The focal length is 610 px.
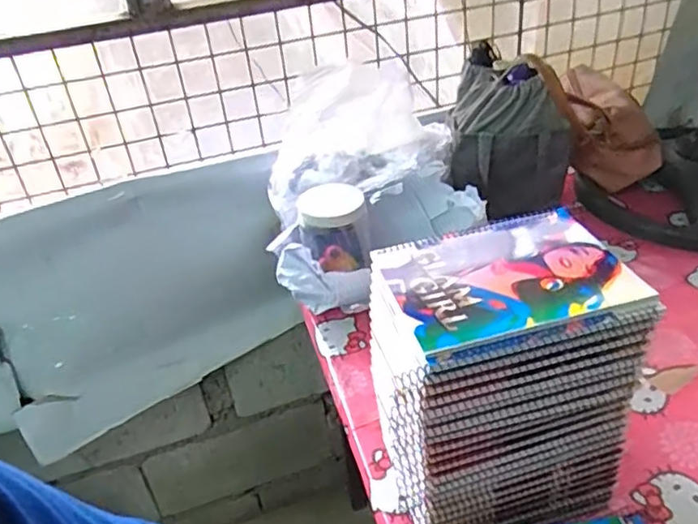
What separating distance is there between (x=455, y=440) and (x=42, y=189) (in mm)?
758

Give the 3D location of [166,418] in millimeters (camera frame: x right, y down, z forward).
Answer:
(-354, 303, 1188)

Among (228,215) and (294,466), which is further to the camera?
(294,466)

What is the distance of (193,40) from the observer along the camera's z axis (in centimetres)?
97.6

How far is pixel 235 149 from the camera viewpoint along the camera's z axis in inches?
41.21

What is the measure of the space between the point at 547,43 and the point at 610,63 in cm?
16.8

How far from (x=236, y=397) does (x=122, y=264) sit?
361mm

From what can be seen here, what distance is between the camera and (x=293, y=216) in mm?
921

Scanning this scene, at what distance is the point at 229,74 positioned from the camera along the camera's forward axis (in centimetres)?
96.5

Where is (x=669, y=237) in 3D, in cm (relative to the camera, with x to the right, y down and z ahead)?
(50.8, -3.9, 96.9)

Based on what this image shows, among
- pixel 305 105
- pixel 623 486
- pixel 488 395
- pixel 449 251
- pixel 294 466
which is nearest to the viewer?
pixel 488 395

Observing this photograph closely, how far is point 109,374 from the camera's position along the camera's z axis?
42.09 inches

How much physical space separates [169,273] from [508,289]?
2.428ft

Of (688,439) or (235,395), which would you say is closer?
(688,439)

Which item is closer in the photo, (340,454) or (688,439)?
(688,439)

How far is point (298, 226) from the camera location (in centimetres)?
90.7

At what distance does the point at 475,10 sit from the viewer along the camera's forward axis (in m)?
1.074

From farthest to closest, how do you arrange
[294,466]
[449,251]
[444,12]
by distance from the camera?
1. [294,466]
2. [444,12]
3. [449,251]

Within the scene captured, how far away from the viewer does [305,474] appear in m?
1.398

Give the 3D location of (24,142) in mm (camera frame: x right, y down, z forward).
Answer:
(-483, -178, 911)

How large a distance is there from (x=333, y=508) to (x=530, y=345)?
1094 millimetres

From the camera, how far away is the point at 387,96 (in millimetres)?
873

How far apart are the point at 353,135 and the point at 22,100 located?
482 millimetres
